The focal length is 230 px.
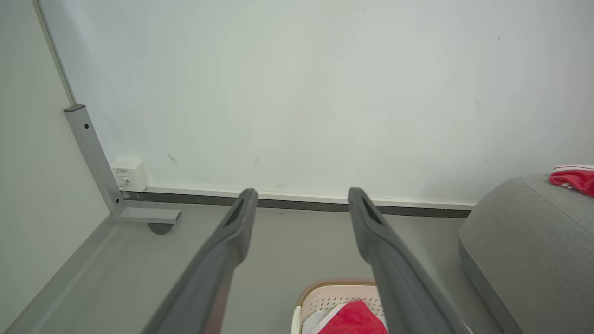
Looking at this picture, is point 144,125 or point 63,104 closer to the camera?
point 63,104

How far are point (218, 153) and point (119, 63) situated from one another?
1.118 feet

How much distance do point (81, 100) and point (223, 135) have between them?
404 millimetres

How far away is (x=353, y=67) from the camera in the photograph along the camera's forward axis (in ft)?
1.909

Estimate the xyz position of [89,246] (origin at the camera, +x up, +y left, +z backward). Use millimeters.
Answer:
(-180, 543, -569)

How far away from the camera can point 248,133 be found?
67.6cm

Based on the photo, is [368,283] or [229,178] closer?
[368,283]

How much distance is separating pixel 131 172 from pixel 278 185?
0.460 metres

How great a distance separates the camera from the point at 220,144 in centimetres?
69.3

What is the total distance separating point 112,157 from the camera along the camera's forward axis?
707 mm

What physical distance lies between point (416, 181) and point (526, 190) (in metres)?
0.312

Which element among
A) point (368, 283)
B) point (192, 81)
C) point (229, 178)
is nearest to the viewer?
point (368, 283)

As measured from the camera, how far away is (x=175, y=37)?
541 mm

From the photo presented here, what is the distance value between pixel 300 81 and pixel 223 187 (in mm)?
429

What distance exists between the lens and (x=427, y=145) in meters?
0.702

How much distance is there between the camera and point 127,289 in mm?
536

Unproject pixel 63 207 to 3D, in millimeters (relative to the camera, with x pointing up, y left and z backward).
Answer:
(-67, 521, -481)

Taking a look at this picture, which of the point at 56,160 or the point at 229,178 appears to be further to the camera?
the point at 229,178

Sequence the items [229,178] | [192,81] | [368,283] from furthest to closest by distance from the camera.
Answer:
[229,178] > [192,81] > [368,283]

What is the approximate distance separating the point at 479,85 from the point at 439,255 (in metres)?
0.515

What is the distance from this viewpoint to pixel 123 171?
683 mm

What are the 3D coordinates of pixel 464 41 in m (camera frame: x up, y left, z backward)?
(0.344, -0.420, -0.547)

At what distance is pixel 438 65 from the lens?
578 millimetres
